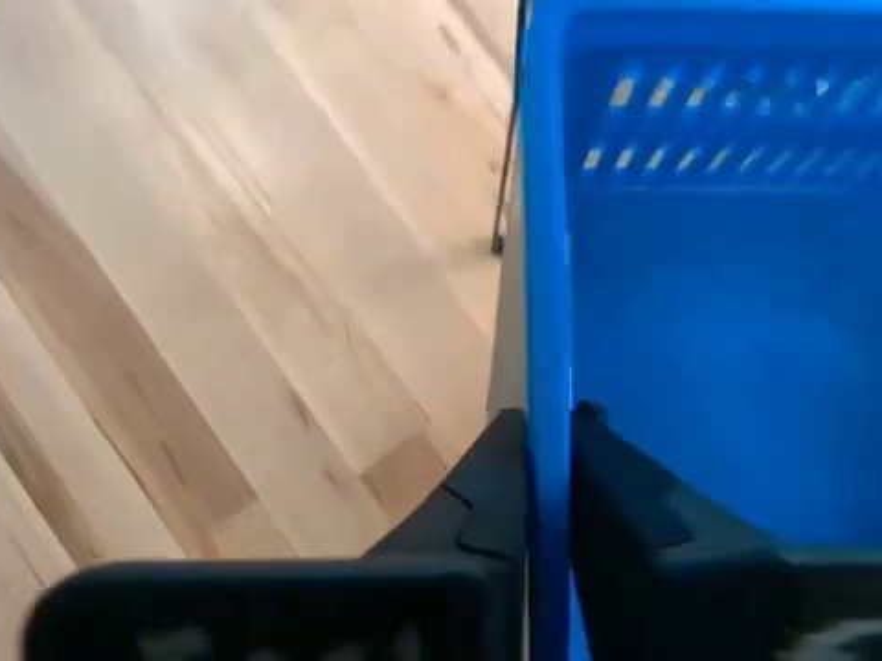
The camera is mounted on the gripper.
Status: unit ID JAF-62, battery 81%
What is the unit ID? The unit ID is JAF-62.
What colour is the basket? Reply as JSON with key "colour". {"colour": "blue"}
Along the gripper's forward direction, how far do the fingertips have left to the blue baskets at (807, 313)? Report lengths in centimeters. 4.9
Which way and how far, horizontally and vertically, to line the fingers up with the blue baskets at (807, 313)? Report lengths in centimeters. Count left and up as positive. (-7.2, +0.6)
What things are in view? Plastic basket, wooden surface, black gripper, thin dark cord or rod
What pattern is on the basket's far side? Rows of small slanted holes
